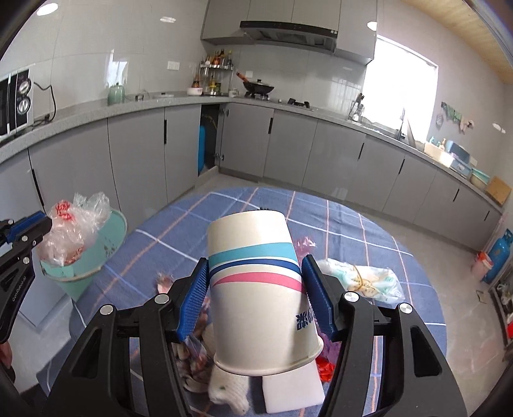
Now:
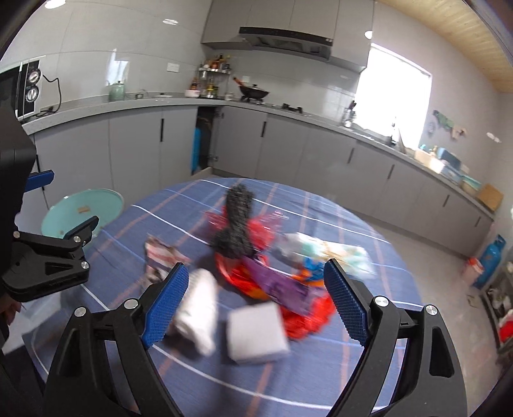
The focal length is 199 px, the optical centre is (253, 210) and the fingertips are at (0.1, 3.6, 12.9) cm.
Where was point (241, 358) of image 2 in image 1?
[276, 411]
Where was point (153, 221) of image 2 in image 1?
[162, 250]
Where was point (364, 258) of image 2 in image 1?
[395, 282]
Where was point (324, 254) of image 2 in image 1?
[355, 281]
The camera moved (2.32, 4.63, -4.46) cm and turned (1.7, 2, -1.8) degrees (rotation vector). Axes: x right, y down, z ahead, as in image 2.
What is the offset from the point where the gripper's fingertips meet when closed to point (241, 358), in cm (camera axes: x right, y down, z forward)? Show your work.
Match in image 1: (276, 411)
Lens distortion: too large to triangulate
Depth by eye ≈ 14.5 cm
Right of the camera ≈ -1.1 cm
Down from the camera ≈ 13.6 cm
From the fingertips = (right, down, depth) - fingertips = (-1.1, 13.6, 14.5) - (0.1, 3.6, 12.9) = (-1.2, 10.0, 1.6) cm
Would closing now pinch that exact spot? no
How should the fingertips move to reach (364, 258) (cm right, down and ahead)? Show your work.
Match in image 1: (395, 282)
Lens distortion: too large to triangulate
Depth by eye ≈ 27.9 cm
Right of the camera ≈ 18.0 cm
Down from the camera ≈ 7.7 cm
From the fingertips = (right, down, depth) - fingertips = (18.0, 7.7, 27.9) - (0.1, 3.6, 12.9) = (17.9, 4.1, 15.0) cm
Would closing now pinch that exact spot? no
